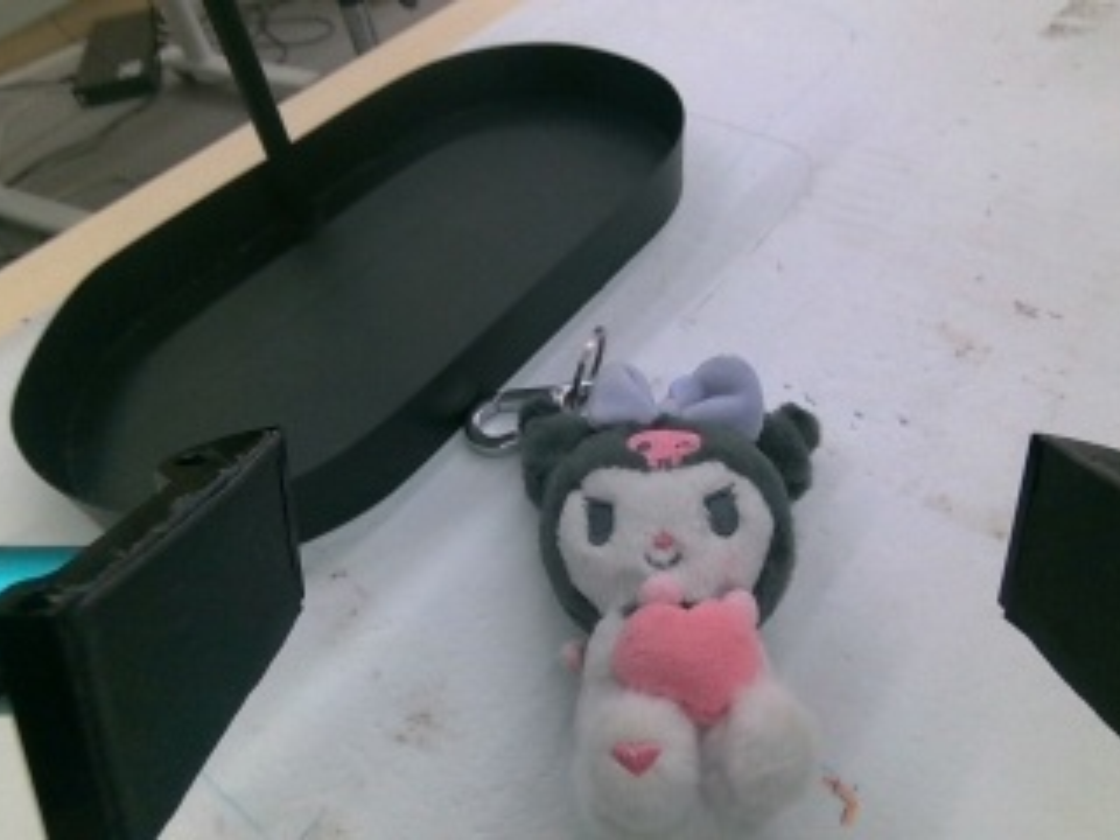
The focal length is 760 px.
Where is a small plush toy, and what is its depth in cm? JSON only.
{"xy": [663, 481], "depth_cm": 17.8}
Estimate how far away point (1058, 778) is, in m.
0.18
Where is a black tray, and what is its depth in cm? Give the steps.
Position in the image: (323, 309)
Edge pixels: (65, 489), (681, 107)
Size in the image = sqrt((681 - 65)**2 + (489 - 107)**2) = 725 px
Physical size ~ 28.7 cm
Distance from the camera = focal length * physical size / size in the image = 760 * 28.7 / 725 = 30.1 cm
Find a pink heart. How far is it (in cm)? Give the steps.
Position in the image: (684, 656)
Edge pixels: (614, 672), (759, 653)
Size in the image = sqrt((759 - 614)**2 + (672 - 653)**2) = 146 px
Physical size ~ 2.9 cm
Distance from the camera = focal length * physical size / size in the image = 760 * 2.9 / 146 = 15.1 cm
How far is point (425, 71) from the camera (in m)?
0.37
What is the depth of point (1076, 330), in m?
0.27
